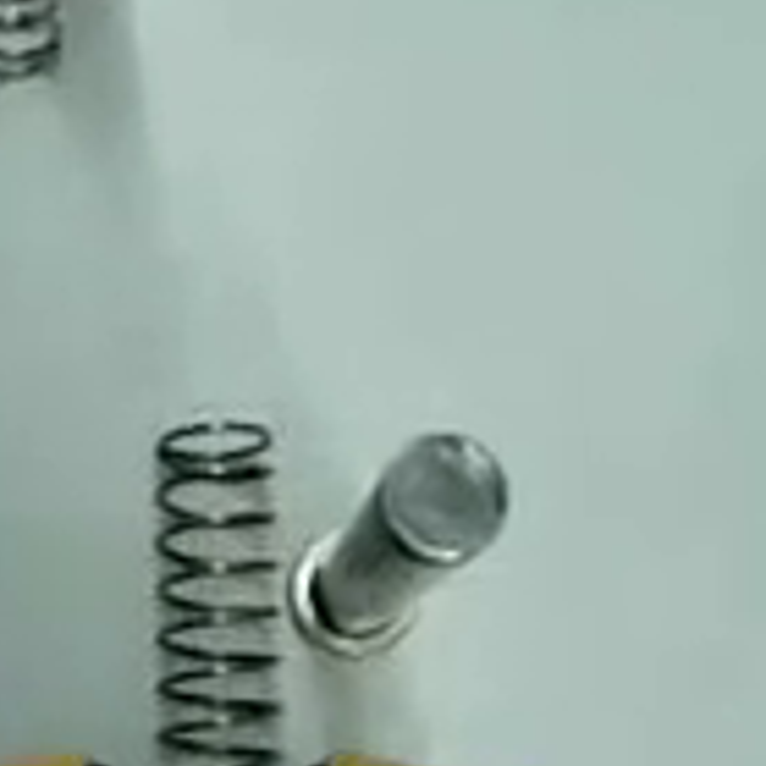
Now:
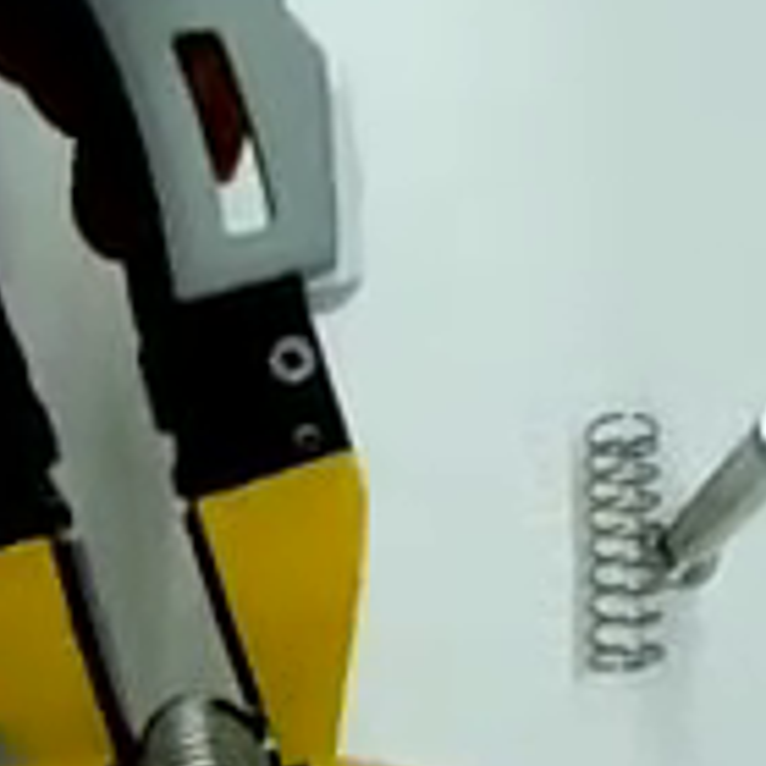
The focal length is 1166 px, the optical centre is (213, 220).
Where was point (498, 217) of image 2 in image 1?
out of view
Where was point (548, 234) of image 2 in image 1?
out of view
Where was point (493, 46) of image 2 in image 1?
out of view
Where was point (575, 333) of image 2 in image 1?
out of view
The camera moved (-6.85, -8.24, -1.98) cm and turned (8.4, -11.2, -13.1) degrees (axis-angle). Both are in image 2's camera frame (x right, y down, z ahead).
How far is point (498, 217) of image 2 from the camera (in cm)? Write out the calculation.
Match in image 1: out of view, so can't triangulate
Depth by eye ~ 26.9 cm
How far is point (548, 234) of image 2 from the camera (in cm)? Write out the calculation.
Match in image 1: out of view, so can't triangulate
Depth by eye ~ 26.6 cm
